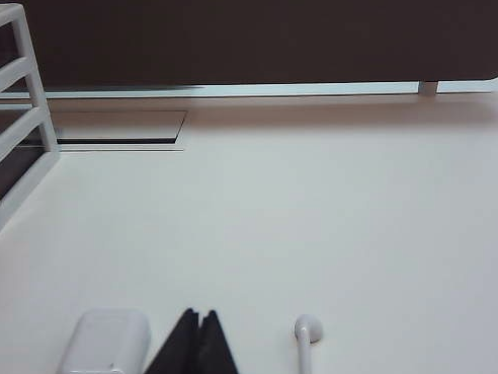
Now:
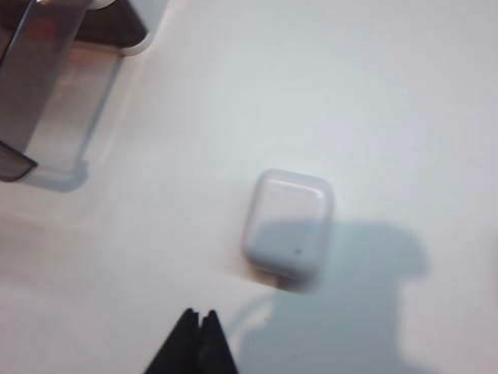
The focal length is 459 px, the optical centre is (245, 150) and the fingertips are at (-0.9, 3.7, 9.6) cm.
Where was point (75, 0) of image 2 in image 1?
out of view
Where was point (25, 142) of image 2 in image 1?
out of view
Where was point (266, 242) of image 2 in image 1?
[80, 363]
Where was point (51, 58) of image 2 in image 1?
out of view
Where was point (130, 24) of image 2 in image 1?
out of view
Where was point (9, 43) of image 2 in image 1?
out of view
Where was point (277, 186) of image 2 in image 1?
[95, 317]
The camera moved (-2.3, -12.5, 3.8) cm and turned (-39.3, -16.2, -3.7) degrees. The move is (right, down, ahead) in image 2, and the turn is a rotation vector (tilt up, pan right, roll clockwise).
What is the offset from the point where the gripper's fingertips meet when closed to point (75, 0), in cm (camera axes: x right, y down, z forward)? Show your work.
Same point in image 1: out of view, so can't triangulate
Depth by eye ≈ 26.5 cm
Right of the camera = (x - centre x) × depth / focal length = (75 - 245) × 26.5 / 459 = -9.8 cm
Down from the camera = (y - centre y) × depth / focal length = (0 - 150) × 26.5 / 459 = -8.7 cm
Offset = (right, down, depth) - fingertips = (-9.8, -8.7, 26.5) - (-0.9, 3.7, 9.6) = (-8.9, -12.4, 16.9) cm
Is that point where the fingertips would close? no
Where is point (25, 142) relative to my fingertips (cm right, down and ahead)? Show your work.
Same point in image 1: out of view, so can't triangulate
Depth by eye ≈ 24.2 cm
Right of the camera = (x - centre x) × depth / focal length = (25 - 245) × 24.2 / 459 = -11.6 cm
Down from the camera = (y - centre y) × depth / focal length = (142 - 150) × 24.2 / 459 = -0.4 cm
Offset = (right, down, depth) - fingertips = (-11.6, -0.4, 24.2) - (-0.9, 3.7, 9.6) = (-10.7, -4.1, 14.6) cm
Is that point where the fingertips would close? no
